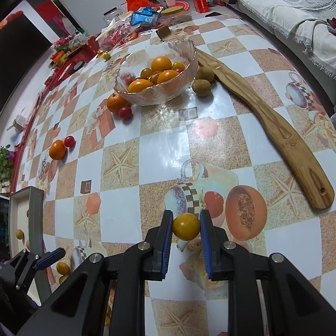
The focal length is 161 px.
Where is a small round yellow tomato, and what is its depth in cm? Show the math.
Location: (186, 226)
Edges: (186, 212), (186, 241)
Apparent size = 241 - 212 = 29 px
Actual size ≈ 2.0 cm
Distance = focal length × actual size / apparent size = 161 × 2.0 / 29 = 11.1 cm
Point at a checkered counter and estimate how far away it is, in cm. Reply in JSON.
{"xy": [215, 153], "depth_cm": 16.7}
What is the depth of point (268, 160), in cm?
15.0
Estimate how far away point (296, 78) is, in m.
0.157
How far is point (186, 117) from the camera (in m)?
0.190
